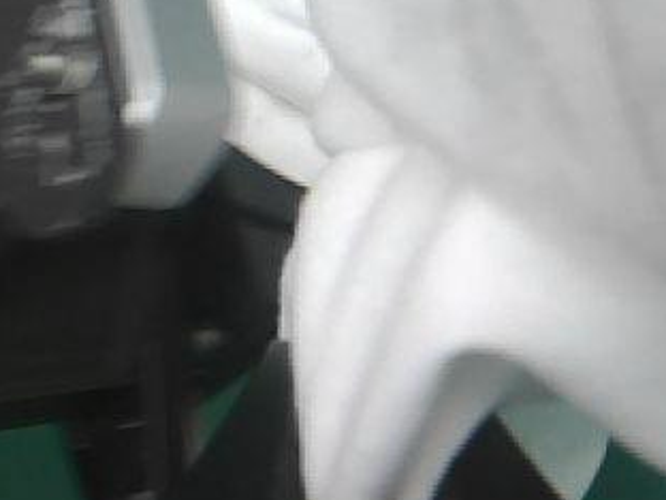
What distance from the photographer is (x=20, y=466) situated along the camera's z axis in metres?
0.44

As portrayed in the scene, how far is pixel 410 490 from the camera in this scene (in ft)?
0.28

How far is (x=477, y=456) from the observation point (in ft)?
0.31

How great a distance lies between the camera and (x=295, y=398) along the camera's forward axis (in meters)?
0.10

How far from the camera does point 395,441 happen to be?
8.5cm

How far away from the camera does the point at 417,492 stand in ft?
0.30

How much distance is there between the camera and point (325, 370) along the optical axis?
9.1 centimetres

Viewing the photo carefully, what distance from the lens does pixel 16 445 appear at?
0.44m

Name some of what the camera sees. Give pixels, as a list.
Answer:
- T-shirt [630,105]
